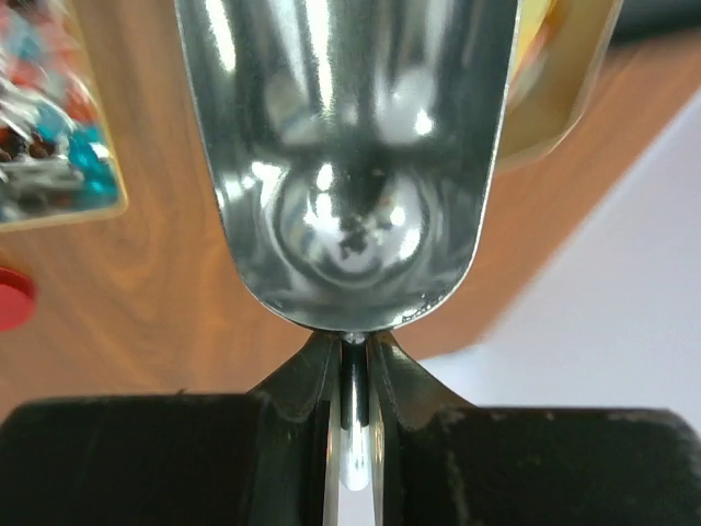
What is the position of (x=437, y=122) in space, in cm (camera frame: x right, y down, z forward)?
(1.8, -3.3, 9.7)

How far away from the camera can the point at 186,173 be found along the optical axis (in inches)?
10.88

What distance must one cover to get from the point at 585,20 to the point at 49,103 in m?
0.30

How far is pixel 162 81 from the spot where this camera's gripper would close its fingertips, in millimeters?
173

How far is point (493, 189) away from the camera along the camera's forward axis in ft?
1.37

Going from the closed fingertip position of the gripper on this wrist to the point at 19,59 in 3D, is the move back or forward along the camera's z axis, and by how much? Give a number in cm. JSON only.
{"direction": "forward", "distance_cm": 3.7}

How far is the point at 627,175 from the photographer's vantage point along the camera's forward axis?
1.634ft

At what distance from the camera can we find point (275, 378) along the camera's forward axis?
0.09 metres

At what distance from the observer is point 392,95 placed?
0.307ft

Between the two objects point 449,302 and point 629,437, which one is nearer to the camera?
point 629,437

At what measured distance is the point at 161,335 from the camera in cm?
40.8

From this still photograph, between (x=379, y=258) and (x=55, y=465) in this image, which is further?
(x=379, y=258)

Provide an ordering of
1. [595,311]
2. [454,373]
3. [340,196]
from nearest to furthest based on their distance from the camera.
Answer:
1. [340,196]
2. [595,311]
3. [454,373]

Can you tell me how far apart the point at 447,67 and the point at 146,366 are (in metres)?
0.44

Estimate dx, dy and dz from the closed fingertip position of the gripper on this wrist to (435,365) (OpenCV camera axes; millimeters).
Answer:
(146, 163, 667)

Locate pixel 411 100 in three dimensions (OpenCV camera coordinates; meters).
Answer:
(0.011, -0.037, 0.095)

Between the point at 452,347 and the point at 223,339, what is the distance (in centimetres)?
44.4

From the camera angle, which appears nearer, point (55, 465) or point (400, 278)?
point (55, 465)

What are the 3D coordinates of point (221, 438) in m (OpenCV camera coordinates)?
(-0.011, 0.013, 0.033)

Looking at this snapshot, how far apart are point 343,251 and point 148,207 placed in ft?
0.76

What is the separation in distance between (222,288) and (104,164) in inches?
6.67

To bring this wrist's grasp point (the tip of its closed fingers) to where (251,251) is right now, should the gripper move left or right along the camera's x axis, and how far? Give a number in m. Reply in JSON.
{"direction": "left", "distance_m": 0.025}

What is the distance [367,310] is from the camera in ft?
0.36

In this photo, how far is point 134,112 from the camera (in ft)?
0.76

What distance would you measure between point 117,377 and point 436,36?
46.4 centimetres

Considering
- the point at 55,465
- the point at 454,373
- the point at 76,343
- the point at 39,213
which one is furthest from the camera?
the point at 454,373

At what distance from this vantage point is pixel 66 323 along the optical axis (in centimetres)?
34.5
